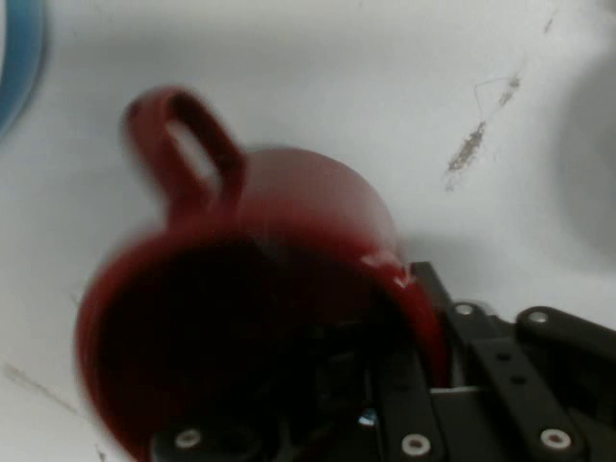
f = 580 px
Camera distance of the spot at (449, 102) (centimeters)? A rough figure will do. Around 23 cm.
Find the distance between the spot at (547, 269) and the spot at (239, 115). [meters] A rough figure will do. Around 0.14 m.
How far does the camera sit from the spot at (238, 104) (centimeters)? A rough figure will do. Around 24 cm.
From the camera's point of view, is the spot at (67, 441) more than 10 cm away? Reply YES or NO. YES.
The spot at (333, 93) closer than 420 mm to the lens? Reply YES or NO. YES.
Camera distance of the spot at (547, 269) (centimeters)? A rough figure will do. Around 24 cm.
